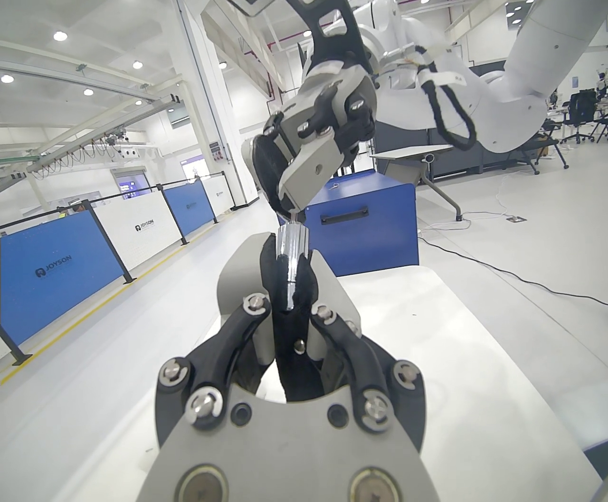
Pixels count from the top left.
Question: What's nearer the camera in this picture, the point at (72,94) or the point at (143,182)?
Options: the point at (72,94) | the point at (143,182)
Answer: the point at (72,94)

Question: What's the camera depth reading for the point at (187,138)?
Options: 8.13 metres | 5.75 metres
Answer: 5.75 metres

Question: Given the point at (144,368) and the point at (110,53), return the one farther from the camera.
Options: the point at (110,53) | the point at (144,368)
Answer: the point at (110,53)

